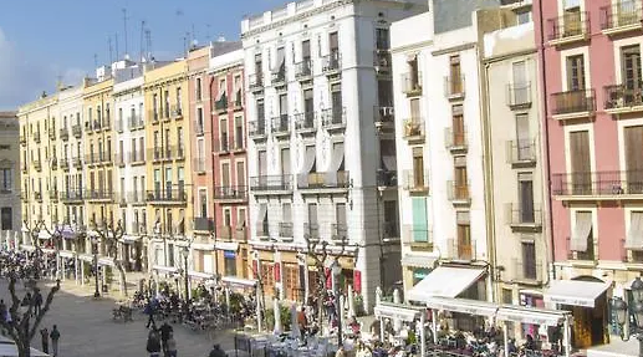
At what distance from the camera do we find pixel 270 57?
4551cm

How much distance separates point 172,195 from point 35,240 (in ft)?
84.5

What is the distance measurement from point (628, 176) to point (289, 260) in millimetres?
19064

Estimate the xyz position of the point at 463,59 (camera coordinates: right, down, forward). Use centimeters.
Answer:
(521, -439, 3482)

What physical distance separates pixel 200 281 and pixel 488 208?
67.2 ft

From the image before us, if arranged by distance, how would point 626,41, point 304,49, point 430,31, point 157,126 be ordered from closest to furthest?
point 626,41 < point 430,31 < point 304,49 < point 157,126

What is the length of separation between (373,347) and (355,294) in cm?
1079

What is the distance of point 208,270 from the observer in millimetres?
51491

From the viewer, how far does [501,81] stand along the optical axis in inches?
1321

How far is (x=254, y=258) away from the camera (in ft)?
155

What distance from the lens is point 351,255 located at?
4020 cm

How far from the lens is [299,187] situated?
43.4 meters

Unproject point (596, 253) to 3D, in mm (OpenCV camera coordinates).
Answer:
(8852, 2410, 30451)

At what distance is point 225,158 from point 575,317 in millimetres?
24070

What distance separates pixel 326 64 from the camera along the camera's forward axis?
1630 inches

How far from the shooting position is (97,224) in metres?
65.9

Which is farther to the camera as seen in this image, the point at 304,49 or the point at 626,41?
the point at 304,49

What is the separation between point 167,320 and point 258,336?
621 cm

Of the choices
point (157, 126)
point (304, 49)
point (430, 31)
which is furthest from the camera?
point (157, 126)

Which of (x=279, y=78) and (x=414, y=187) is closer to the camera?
(x=414, y=187)

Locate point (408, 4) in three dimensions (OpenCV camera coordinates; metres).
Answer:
(3.79, -7.60, 41.29)

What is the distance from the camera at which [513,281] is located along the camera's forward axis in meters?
32.9

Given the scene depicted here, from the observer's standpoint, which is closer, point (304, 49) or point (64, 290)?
point (304, 49)
